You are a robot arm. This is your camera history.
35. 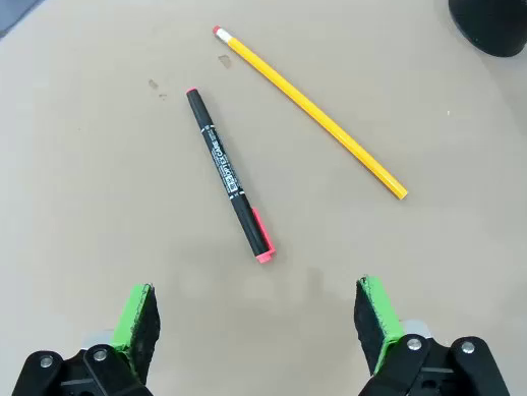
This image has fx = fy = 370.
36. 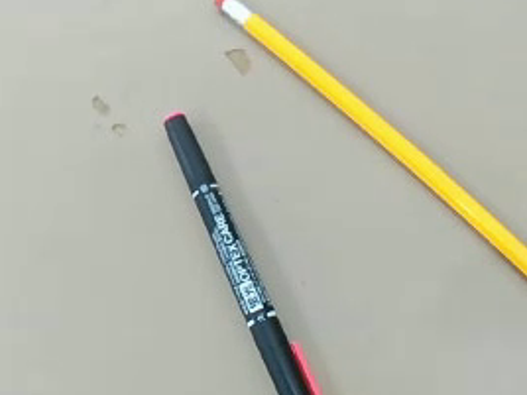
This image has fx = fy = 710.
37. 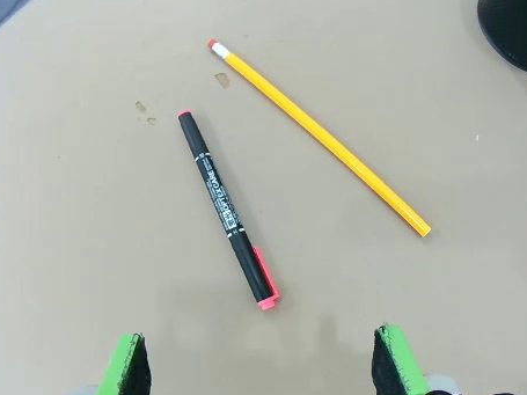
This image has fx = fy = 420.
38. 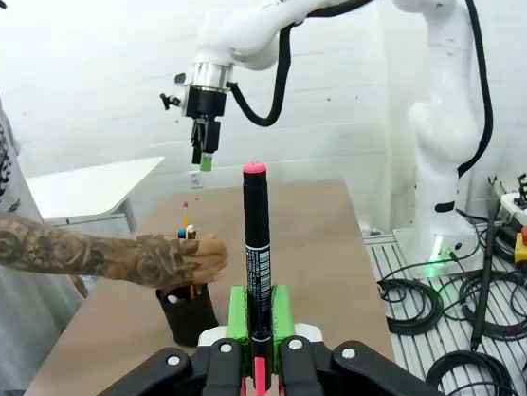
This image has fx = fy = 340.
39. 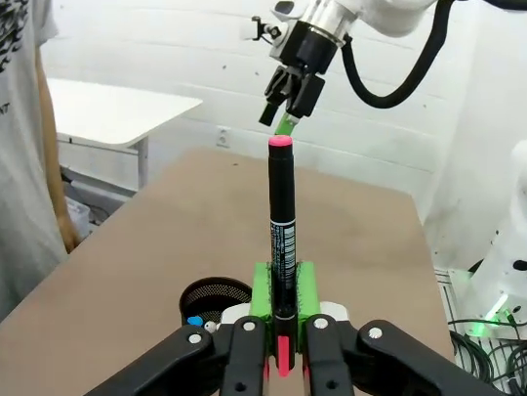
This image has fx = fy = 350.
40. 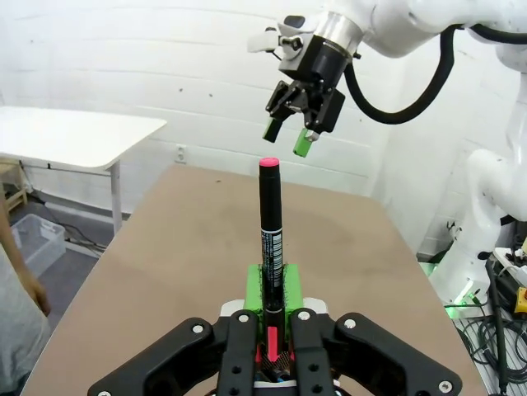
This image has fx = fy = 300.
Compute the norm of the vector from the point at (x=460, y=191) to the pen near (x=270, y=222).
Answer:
212 cm
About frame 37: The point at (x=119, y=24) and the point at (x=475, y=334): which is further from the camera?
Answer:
the point at (x=119, y=24)
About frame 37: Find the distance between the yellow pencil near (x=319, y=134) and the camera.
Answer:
25 cm
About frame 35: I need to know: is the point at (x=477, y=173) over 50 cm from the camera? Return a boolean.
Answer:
false
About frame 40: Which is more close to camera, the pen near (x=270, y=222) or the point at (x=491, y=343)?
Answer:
the pen near (x=270, y=222)
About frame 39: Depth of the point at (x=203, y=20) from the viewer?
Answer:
165 cm
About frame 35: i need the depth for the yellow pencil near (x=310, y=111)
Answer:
25 cm
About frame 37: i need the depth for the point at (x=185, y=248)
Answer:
26 cm
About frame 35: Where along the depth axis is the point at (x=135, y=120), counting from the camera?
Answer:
27 cm
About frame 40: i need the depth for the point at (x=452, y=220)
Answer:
185 cm
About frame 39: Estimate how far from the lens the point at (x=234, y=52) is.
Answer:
169 cm
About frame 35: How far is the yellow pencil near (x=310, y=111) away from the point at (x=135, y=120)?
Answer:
13 cm
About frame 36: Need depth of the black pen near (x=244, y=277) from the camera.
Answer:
25 cm
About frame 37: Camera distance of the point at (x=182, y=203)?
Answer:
26 cm
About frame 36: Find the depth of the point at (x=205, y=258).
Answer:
26 cm
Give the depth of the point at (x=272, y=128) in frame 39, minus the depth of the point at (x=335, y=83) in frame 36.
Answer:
154 cm
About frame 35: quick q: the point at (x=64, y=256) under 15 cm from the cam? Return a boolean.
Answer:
false
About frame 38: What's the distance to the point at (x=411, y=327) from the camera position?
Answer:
64 cm
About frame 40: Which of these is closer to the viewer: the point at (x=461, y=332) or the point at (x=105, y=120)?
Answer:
the point at (x=461, y=332)
